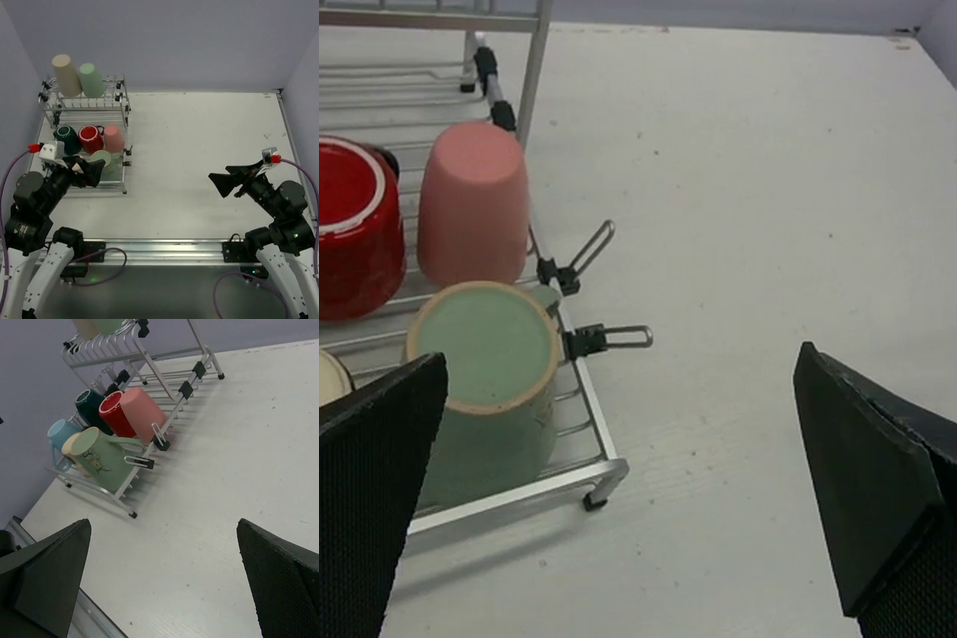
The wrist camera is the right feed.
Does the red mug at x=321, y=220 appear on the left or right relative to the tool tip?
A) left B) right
A)
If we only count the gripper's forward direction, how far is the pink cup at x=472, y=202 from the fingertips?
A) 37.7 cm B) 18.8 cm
B)
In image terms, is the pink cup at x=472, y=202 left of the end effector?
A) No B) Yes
B)
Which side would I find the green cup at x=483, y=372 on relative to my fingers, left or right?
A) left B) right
A)
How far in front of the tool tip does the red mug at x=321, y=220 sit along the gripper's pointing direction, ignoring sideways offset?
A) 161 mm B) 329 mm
A)
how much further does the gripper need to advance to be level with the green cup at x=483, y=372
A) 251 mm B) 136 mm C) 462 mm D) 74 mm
D)
